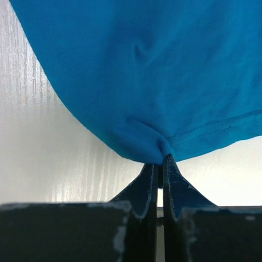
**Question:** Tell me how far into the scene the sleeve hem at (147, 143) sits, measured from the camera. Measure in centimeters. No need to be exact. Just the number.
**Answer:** 15

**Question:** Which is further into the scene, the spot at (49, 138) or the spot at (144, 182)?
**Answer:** spot at (49, 138)

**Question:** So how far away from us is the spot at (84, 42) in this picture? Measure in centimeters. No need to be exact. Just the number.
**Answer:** 12

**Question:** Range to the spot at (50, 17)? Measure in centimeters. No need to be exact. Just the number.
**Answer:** 12

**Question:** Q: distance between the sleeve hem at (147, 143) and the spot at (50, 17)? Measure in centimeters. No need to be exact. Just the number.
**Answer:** 8

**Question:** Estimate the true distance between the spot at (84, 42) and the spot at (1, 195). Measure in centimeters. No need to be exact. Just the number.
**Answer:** 11

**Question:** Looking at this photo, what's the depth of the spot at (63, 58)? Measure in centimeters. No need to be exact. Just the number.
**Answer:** 13

